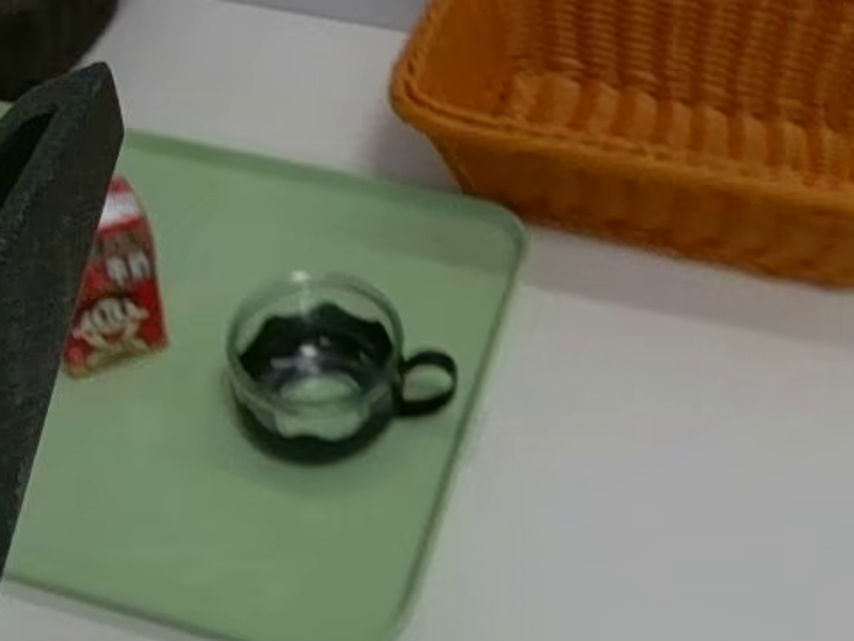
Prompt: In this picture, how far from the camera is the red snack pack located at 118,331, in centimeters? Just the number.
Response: 52.6

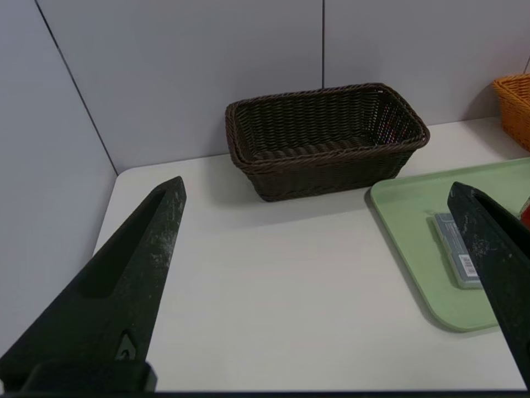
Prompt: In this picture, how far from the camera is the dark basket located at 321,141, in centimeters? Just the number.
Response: 67.7

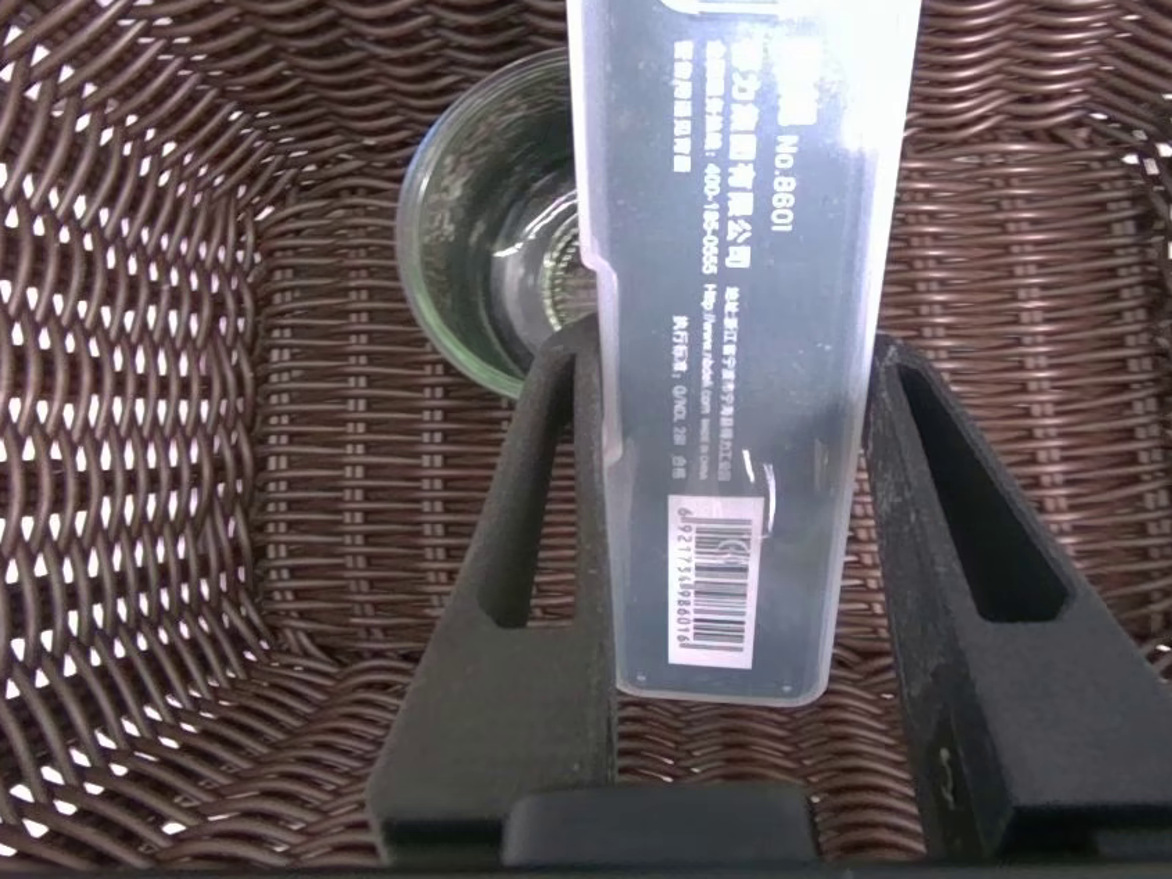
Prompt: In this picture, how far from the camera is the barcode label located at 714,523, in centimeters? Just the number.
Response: 15.5

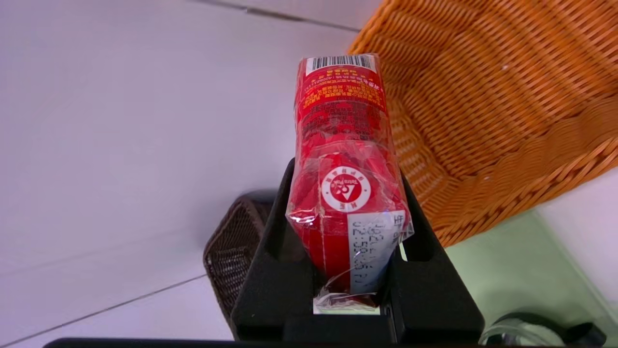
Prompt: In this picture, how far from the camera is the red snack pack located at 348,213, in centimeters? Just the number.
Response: 7.4

